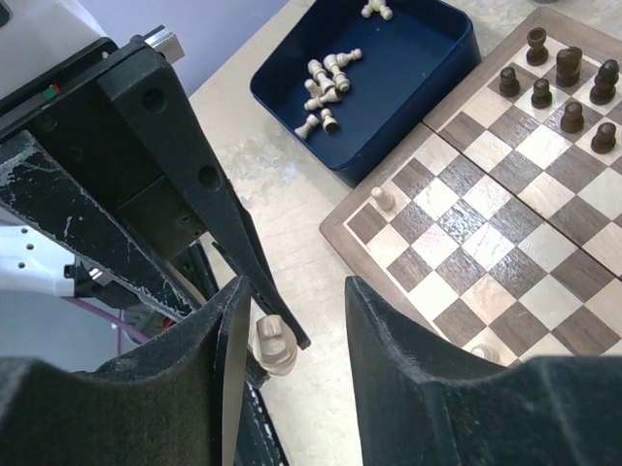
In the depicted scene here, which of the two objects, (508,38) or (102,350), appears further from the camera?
(102,350)

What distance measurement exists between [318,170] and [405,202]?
12.6 centimetres

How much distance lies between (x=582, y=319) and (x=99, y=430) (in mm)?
337

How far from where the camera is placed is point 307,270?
0.449 m

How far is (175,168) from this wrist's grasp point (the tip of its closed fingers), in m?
0.058

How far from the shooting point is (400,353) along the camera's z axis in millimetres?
78

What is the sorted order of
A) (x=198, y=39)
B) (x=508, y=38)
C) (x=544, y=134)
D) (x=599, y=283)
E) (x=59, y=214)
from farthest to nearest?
(x=198, y=39)
(x=508, y=38)
(x=544, y=134)
(x=599, y=283)
(x=59, y=214)

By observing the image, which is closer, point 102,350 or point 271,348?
point 271,348

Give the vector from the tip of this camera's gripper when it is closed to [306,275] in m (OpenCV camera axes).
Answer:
(0.000, 0.027, 0.299)

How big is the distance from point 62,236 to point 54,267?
0.976 feet

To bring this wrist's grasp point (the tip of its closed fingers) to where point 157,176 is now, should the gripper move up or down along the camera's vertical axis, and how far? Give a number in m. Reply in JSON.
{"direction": "up", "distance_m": 0.038}

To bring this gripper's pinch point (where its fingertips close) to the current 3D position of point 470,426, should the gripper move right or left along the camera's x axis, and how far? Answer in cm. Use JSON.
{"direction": "right", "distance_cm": 2.3}

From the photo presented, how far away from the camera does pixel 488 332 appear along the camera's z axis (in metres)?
0.328

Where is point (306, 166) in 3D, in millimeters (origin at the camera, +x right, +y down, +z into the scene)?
(-6, -76, 488)

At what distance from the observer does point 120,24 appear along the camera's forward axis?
54.2 centimetres

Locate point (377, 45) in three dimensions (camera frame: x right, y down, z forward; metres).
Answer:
(0.075, -0.213, 0.483)

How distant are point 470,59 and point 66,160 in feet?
1.204

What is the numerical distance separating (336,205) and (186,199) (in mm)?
285

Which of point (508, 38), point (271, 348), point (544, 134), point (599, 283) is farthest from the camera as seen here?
point (508, 38)

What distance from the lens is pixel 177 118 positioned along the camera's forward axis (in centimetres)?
13.8

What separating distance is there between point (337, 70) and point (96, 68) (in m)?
0.393

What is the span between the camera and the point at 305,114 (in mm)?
505

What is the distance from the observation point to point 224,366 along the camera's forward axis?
90mm

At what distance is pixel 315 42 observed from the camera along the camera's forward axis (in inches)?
19.81

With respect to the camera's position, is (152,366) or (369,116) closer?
(152,366)

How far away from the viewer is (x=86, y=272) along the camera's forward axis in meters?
0.391

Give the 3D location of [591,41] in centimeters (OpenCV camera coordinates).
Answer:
(23.0, -15.8, 35.0)
